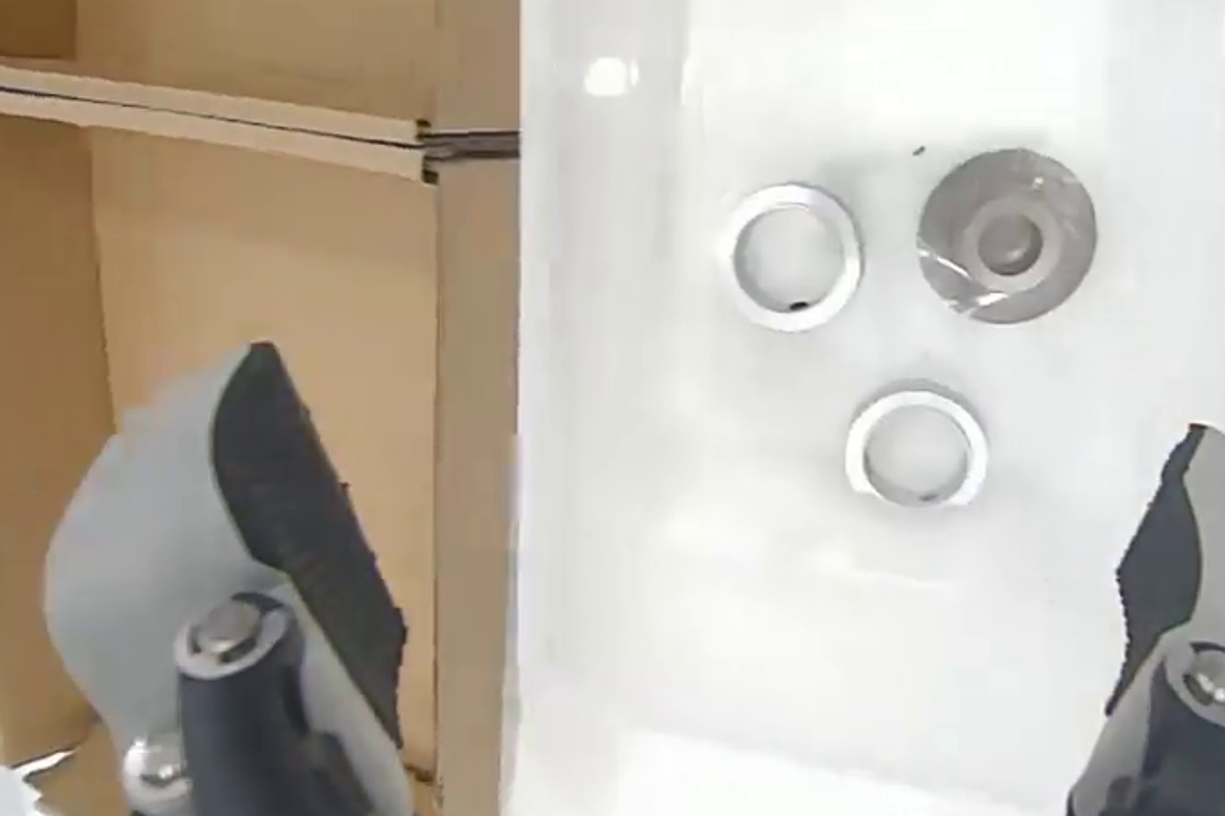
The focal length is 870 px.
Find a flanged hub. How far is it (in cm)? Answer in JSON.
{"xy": [1008, 239], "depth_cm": 26.5}
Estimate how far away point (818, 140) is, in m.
0.289
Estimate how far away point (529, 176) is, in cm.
31.7
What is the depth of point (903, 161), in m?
0.285
